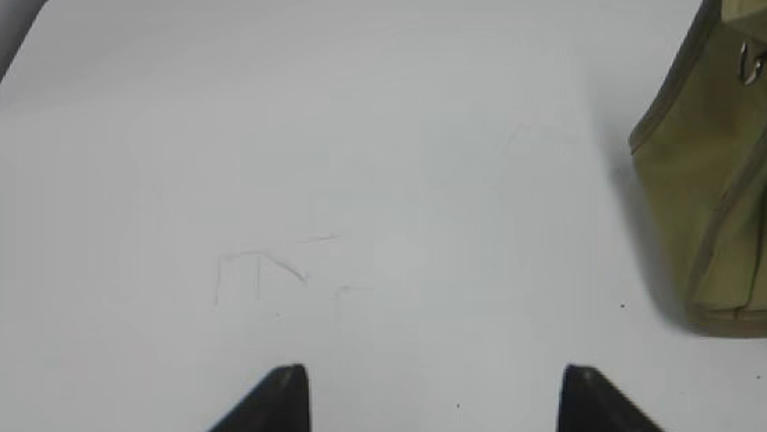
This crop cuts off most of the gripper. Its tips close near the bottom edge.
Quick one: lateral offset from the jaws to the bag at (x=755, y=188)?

Maybe 0.156m right.

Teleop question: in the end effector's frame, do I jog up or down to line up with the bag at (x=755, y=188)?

Go down.

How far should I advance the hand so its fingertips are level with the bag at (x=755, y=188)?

Approx. 0.218m.

